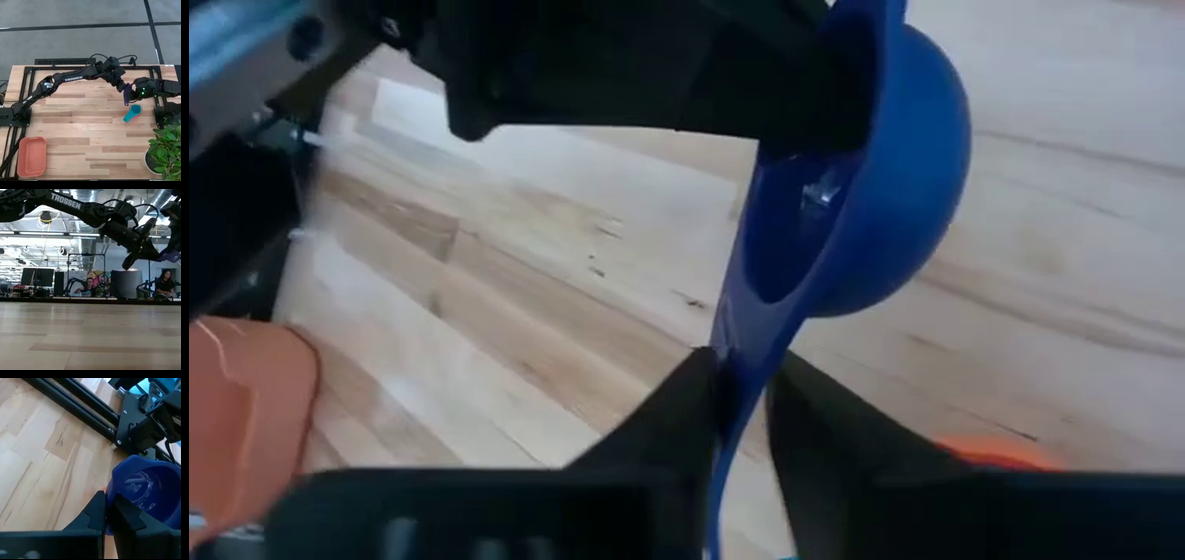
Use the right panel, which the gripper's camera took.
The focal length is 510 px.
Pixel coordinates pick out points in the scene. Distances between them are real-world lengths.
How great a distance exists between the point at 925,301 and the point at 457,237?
358mm

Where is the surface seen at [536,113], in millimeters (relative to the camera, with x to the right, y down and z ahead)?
(-35, -38, 112)

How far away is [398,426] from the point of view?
43.8 cm

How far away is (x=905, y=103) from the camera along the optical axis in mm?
88

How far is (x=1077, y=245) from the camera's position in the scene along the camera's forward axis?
0.20m

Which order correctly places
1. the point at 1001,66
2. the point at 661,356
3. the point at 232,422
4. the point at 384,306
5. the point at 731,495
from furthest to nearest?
the point at 232,422 → the point at 384,306 → the point at 661,356 → the point at 731,495 → the point at 1001,66

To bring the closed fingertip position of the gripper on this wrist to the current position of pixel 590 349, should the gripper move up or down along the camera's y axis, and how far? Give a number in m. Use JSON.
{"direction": "down", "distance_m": 0.024}

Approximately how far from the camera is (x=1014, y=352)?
0.21 metres

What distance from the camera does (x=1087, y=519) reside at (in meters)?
0.04

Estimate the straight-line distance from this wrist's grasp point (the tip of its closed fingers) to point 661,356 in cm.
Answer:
19.8

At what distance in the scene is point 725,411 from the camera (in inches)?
3.82

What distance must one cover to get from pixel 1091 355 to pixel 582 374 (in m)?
0.27

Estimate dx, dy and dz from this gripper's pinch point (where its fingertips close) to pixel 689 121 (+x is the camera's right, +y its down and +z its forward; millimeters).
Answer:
(-11, -54, 1)

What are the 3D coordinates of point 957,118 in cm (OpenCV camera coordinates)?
(5.0, -3.1, 9.4)

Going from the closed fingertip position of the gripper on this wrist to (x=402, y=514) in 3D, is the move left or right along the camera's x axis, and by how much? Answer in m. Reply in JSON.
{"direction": "left", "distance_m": 0.031}

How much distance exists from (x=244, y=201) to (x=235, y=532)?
711 mm

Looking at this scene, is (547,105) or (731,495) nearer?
(547,105)

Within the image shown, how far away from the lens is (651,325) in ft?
1.02

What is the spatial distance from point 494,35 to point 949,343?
0.21 metres

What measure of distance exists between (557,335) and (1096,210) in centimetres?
30.3

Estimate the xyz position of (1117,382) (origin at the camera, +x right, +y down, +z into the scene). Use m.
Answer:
(0.165, 0.038, 0.194)

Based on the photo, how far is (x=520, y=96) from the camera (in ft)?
0.35

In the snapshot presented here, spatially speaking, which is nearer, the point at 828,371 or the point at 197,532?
the point at 828,371

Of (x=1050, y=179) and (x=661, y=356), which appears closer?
(x=1050, y=179)

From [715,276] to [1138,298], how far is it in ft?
0.61

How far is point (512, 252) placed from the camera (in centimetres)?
37.9

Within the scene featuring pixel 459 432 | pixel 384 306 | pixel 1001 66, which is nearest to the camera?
pixel 1001 66
